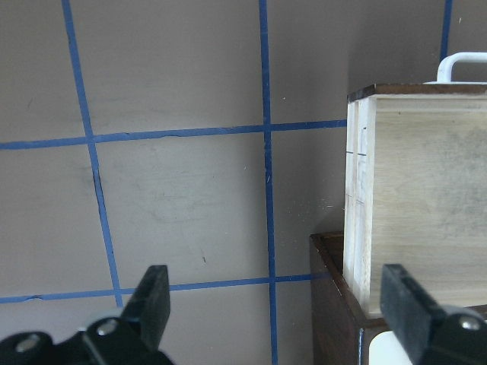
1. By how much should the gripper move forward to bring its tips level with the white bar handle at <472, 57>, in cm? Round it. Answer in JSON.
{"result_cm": 22}
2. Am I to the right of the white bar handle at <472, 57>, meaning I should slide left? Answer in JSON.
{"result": false}
